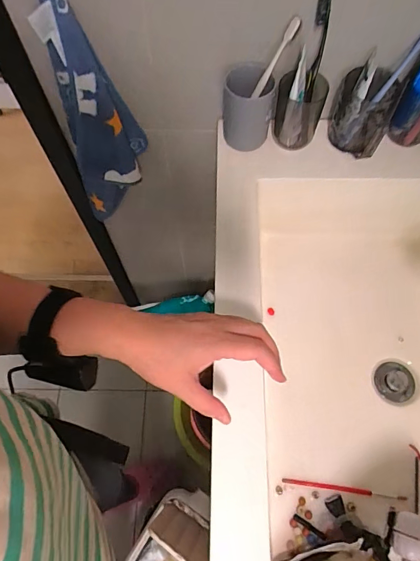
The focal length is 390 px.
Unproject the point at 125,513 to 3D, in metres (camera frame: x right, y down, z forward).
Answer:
(-0.256, 0.702, 1.173)

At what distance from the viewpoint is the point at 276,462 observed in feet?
1.81

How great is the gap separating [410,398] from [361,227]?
11.97 inches

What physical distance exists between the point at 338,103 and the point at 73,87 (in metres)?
0.40

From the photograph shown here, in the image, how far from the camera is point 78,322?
0.35 m

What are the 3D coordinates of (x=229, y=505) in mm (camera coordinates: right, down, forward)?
(22, 252, 436)

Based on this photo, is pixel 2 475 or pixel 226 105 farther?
pixel 226 105

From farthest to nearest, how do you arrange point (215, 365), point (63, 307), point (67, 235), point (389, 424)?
1. point (67, 235)
2. point (389, 424)
3. point (215, 365)
4. point (63, 307)

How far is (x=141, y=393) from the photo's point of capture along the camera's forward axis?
1.40 m

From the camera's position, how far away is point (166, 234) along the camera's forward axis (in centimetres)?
103.9

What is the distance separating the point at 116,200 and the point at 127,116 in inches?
7.09

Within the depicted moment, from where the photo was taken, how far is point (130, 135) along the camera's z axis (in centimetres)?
69.8

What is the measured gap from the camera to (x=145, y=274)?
1.16 m

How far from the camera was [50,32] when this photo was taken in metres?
0.51

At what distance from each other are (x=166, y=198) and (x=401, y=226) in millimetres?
512

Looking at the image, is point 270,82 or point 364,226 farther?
point 364,226

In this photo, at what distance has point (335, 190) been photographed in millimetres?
628

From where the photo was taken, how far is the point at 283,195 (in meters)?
0.62

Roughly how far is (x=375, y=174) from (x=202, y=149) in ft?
1.07

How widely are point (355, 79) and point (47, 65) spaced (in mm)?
455

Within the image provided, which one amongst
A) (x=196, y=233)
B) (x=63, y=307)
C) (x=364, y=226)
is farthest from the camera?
(x=196, y=233)

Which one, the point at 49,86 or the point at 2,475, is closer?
the point at 2,475

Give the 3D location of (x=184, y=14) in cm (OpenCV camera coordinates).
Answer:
(-4.6, -47.8, 69.8)
